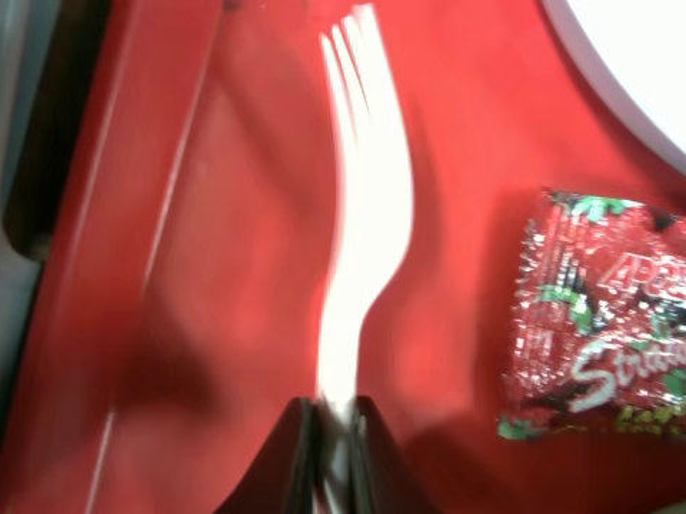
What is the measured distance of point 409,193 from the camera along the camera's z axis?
0.106 meters

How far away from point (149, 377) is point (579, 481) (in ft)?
0.338

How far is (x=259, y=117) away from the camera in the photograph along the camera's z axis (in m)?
0.104

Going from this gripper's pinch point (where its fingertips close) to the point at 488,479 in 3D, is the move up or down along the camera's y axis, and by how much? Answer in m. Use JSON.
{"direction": "down", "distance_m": 0.018}

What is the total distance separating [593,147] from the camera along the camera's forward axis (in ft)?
0.353

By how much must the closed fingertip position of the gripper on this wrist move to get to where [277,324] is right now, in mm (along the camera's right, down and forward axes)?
(-13, -19, 10)

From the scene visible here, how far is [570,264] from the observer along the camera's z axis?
0.101 meters

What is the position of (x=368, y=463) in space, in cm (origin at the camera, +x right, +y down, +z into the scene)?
(0.4, 2.9, 6.6)

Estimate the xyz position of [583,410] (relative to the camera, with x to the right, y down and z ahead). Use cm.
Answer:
(5.3, 3.4, 10.2)

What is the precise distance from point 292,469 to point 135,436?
58 millimetres

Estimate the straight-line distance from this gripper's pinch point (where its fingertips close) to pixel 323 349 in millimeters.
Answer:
17

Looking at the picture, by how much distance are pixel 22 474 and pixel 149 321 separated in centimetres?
3.9

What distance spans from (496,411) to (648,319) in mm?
39

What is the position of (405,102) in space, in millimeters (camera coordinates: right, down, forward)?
(14, -35, 106)

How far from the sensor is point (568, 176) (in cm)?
10.7

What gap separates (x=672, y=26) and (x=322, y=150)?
0.076m

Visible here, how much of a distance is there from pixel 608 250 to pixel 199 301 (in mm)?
91

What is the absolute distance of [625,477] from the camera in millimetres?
109

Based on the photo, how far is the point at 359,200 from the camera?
4.15 inches

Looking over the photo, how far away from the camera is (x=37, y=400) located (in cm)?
9.3

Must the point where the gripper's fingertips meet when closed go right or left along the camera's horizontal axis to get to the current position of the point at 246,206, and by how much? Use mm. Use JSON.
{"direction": "left", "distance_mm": 20}

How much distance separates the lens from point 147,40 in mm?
94
